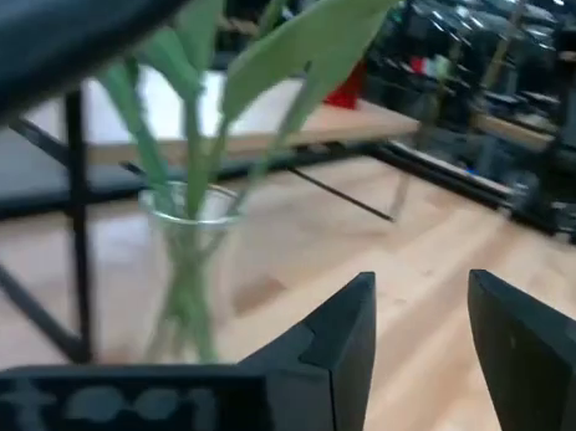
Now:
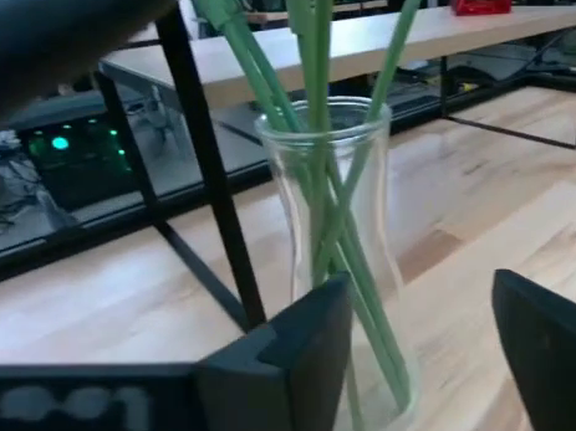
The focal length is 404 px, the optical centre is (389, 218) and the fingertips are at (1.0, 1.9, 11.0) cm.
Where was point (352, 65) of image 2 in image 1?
[232, 146]
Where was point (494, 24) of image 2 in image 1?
[341, 123]
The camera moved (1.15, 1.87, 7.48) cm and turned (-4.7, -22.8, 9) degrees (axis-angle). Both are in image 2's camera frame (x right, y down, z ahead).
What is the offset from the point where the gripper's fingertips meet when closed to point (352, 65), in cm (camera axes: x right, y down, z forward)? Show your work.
In image 1: (232, 146)
Lens distortion: small
Without the rotation = (232, 146) rotated by (4.7, 22.8, -9) degrees = (387, 129)
Disparity in y = 129 - 65 = 64 px
Pixels from centre = 129 - 218 = -89 px
Depth = (focal length * move down - pixels from centre * move ahead) / disparity = (404 * 1.87 - (-89) * 7.48) / 64 = (755.48 - (-665.72)) / 64 = 1421.2 / 64 = 22.2 cm
Right of the camera = (x - centre x) * depth / focal length = (352 - 389) * 22.2 / 404 = -2.0 cm
Down from the camera = (y - centre y) * depth / focal length = (65 - 218) * 22.2 / 404 = -8.4 cm
Offset = (right, down, depth) - fingertips = (-2.0, -8.4, 22.2) - (1.0, 1.9, 11.0) = (-3.0, -10.3, 11.2) cm
Between the fingers? no
